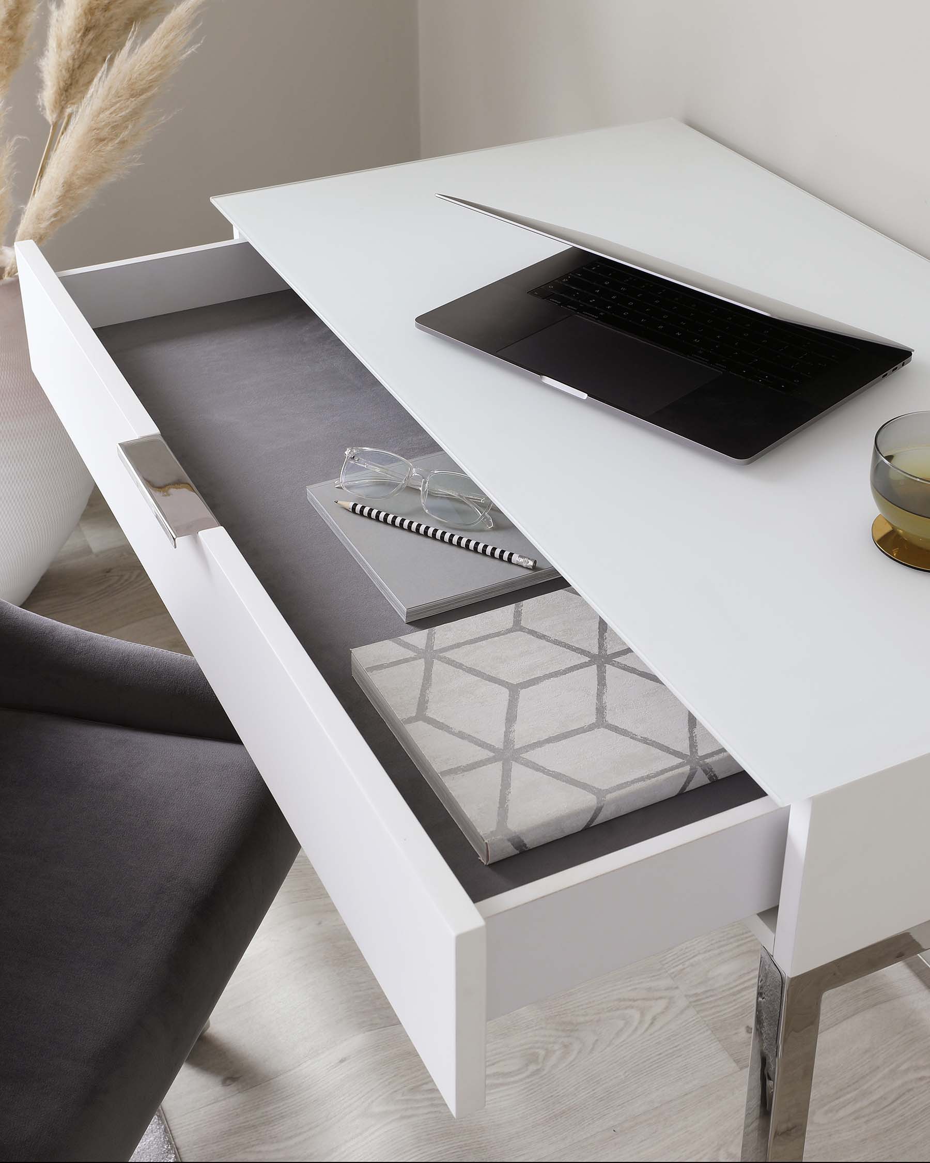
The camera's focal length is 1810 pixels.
bigger one? the laptop keyboard vs the striped pencil
=> The laptop keyboard
Give the 3D distance separating the laptop at pixel (x=664, y=341) and the striped pencil at pixel (x=438, y=534). A rough figure will do. Spell it out.
=> Twenty-four centimetres
Check the length of the clear frame eyeglasses at pixel (x=430, y=485). A rough figure will do. Spell it out.
=> Thirteen centimetres
